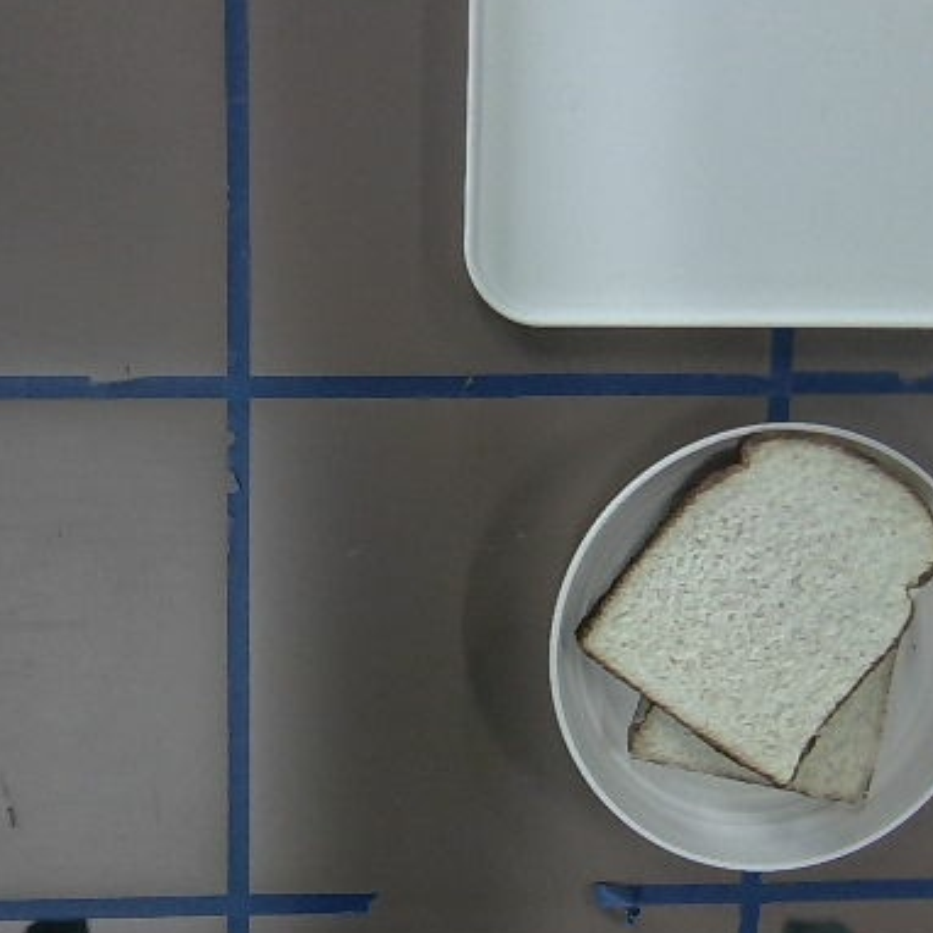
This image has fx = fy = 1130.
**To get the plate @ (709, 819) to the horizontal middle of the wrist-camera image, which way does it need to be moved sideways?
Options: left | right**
left

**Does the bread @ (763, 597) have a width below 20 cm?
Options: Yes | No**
Yes

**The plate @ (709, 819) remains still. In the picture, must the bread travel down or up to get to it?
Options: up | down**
down

